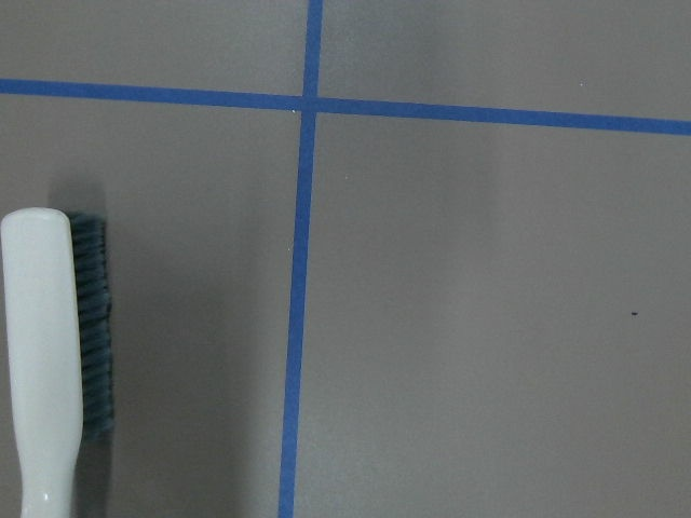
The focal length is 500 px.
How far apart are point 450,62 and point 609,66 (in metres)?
0.111

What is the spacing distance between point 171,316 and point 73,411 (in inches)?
3.15

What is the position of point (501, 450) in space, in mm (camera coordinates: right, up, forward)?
(105, -131, 338)

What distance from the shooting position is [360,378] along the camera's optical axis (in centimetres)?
33.6

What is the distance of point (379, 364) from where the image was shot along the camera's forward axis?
0.337 m

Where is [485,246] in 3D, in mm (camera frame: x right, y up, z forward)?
(94, 7, 340)

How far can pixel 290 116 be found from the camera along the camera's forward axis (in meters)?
0.338

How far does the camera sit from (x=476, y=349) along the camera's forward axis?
0.339 m

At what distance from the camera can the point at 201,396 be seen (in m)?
0.332

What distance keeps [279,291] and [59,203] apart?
157 mm

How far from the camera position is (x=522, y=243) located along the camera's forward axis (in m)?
0.341

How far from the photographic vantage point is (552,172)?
34.3 centimetres

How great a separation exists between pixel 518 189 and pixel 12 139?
342mm

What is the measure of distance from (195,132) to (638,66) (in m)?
0.308

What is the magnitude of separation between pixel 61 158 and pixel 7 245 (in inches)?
3.23

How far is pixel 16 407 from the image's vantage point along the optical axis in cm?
26.8

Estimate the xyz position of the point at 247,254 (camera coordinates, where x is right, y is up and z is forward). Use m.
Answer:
(-0.067, 0.002, 0.335)

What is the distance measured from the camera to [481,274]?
1.115 feet
